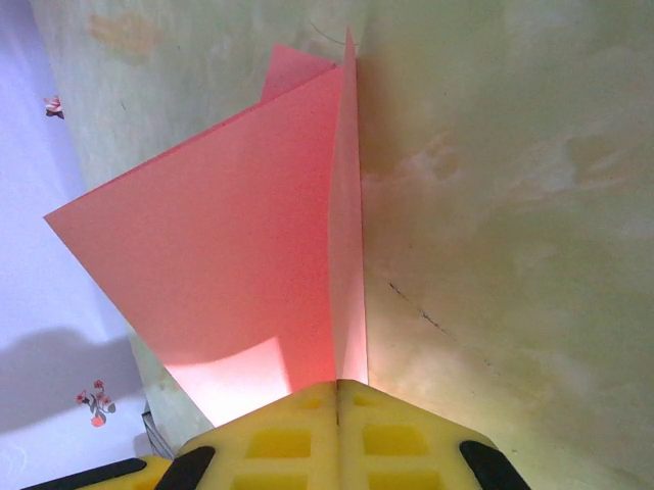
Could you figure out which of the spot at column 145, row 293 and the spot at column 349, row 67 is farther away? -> the spot at column 145, row 293
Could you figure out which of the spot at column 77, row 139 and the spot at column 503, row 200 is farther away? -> the spot at column 77, row 139
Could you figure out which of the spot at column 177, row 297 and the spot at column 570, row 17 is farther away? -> the spot at column 177, row 297
